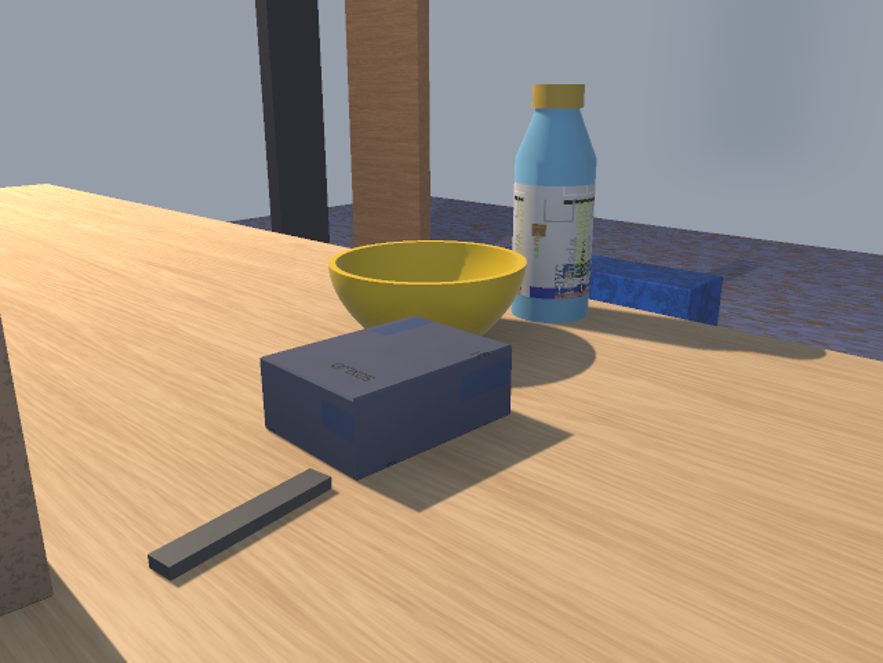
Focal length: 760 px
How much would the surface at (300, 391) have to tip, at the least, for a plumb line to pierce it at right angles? 90°
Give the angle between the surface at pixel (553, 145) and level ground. 68°
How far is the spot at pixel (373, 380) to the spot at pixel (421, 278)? 20 cm
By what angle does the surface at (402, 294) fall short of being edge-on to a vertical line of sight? 10°
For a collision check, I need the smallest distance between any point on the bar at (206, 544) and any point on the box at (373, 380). 1 cm
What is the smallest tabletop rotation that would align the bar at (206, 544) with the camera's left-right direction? 53°
